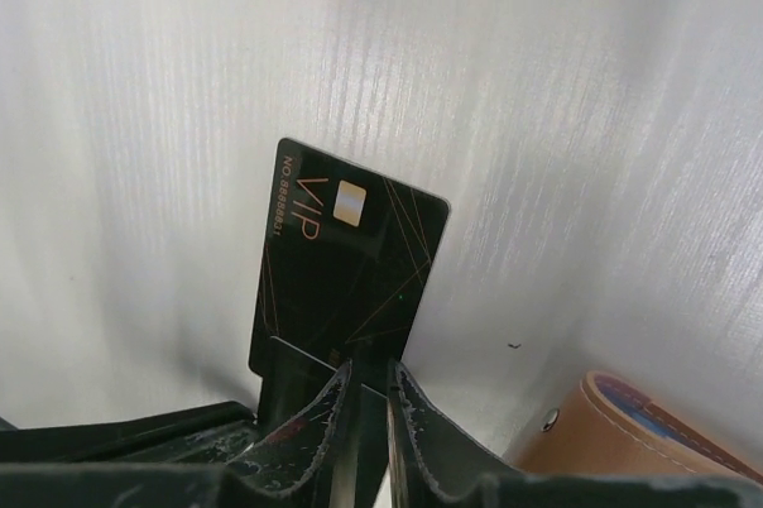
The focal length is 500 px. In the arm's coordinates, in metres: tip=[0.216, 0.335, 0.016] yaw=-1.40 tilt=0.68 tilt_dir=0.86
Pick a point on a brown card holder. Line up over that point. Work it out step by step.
Brown card holder: pixel (609, 427)
Where the gripper would land: (380, 366)
Offset right in the image ≈ 0.065 m
Offset up in the image ≈ 0.008 m (measured parallel to the ground, though from here the point appears below the landing spot)
Image right, in the arm's axes = (cos(yaw), sin(yaw)) = (cos(-1.40), sin(-1.40)) = (0.170, -0.985)
Image up, in the arm's axes = (-sin(yaw), cos(yaw)) = (0.985, 0.170)
Move = offset right × image right + offset up × image up = 0.065 × (0.170, -0.985) + 0.008 × (0.985, 0.170) = (0.019, -0.063) m
New position = tip + move = (0.216, 0.335) + (0.019, -0.063) = (0.235, 0.272) m
Length of the move = √(0.019² + (-0.063)²) = 0.066 m
Lined up before the move (within 0.02 m)? 0.066 ≥ 0.02, so no
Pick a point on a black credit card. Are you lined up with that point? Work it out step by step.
Black credit card: pixel (354, 234)
Where the gripper would land: (380, 366)
Offset right in the image ≈ -0.007 m
Offset up in the image ≈ 0.040 m
Image right, in the arm's axes = (cos(yaw), sin(yaw)) = (cos(-1.40), sin(-1.40)) = (0.170, -0.985)
Image up, in the arm's axes = (-sin(yaw), cos(yaw)) = (0.985, 0.170)
Move = offset right × image right + offset up × image up = -0.007 × (0.170, -0.985) + 0.040 × (0.985, 0.170) = (0.038, 0.014) m
New position = tip + move = (0.216, 0.335) + (0.038, 0.014) = (0.254, 0.349) m
Length of the move = √(0.038² + 0.014²) = 0.040 m
Lined up (within 0.02 m)? 0.040 ≥ 0.02, so no
